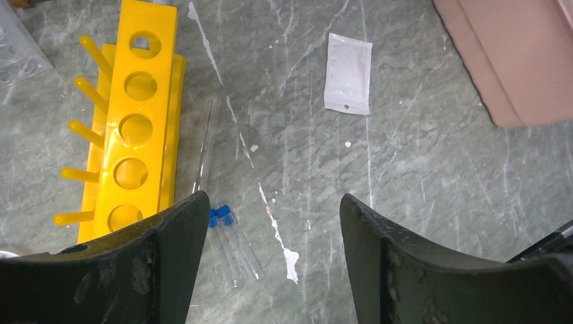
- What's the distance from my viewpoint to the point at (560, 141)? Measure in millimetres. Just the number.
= 446
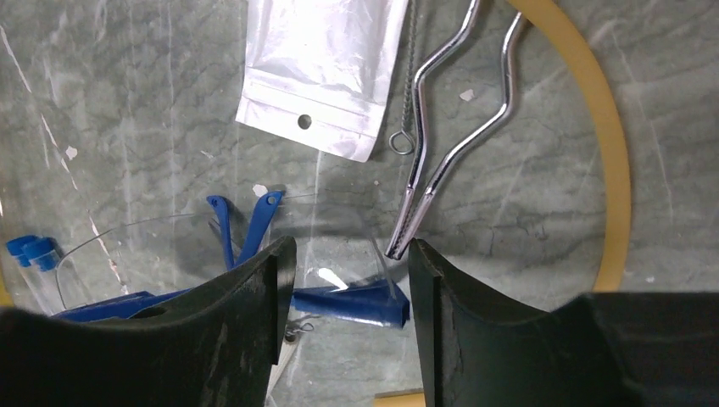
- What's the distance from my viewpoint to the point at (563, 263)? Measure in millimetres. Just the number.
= 141
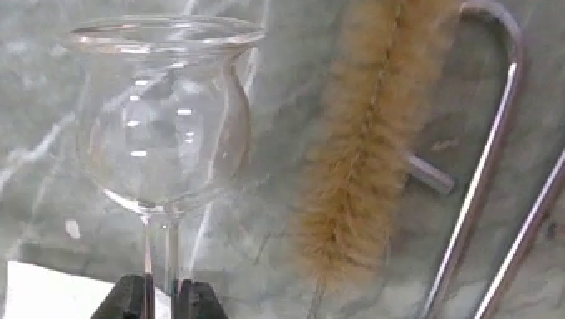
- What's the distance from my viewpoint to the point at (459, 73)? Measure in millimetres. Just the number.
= 199
